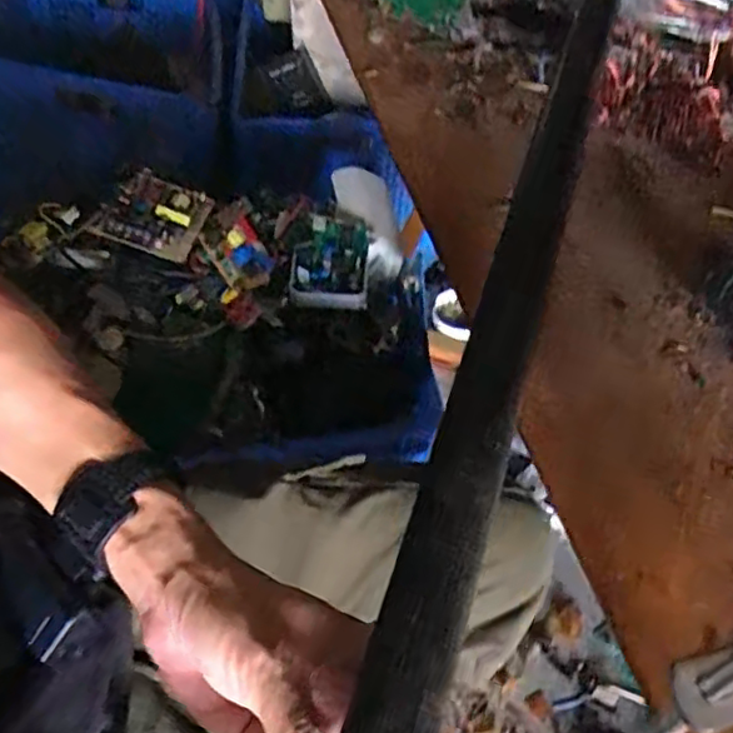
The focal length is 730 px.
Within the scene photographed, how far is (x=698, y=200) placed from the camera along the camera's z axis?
549 mm

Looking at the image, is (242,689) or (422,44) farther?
(422,44)

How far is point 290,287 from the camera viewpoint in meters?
0.86

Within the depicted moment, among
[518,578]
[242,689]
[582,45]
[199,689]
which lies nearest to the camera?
[242,689]

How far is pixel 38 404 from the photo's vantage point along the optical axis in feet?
1.26

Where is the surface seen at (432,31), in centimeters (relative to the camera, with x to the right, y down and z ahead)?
(6.4, -32.5, 69.9)

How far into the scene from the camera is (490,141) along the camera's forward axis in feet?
2.00

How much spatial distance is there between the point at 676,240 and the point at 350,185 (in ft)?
1.96

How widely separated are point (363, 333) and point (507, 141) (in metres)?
0.35

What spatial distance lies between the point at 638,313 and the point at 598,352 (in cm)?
4.1

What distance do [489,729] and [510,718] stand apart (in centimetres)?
3.4

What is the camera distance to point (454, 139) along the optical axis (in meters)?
0.62

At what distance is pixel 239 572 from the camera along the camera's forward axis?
0.33 meters

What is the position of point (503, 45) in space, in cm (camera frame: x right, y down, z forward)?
(13.5, -31.6, 70.5)

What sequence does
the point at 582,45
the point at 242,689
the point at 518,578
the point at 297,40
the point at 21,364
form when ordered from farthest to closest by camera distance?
the point at 297,40
the point at 582,45
the point at 518,578
the point at 21,364
the point at 242,689

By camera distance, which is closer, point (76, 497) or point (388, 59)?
point (76, 497)

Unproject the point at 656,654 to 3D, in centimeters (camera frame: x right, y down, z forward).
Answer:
(13.4, 13.4, 33.3)

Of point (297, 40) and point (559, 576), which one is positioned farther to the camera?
point (297, 40)

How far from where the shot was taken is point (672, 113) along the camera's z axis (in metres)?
0.57

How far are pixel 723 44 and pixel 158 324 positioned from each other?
0.62 metres

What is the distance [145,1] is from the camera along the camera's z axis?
6.047 feet

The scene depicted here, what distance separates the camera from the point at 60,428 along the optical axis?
0.38 metres

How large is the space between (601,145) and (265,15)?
1.28 metres
